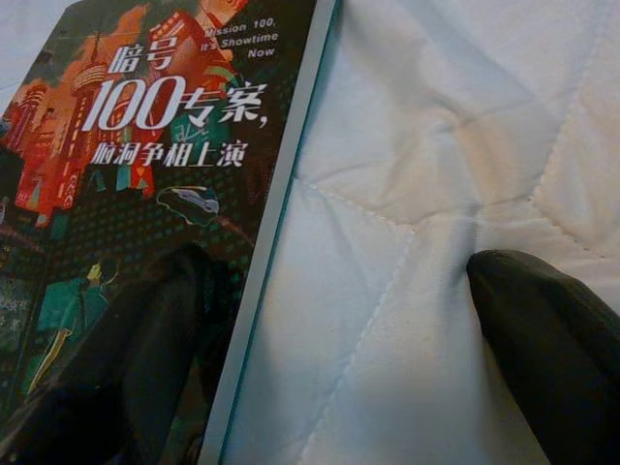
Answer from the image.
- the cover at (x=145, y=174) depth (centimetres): 12.5
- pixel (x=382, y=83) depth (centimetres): 11.8
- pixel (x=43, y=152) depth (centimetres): 15.0
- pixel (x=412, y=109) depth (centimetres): 11.3
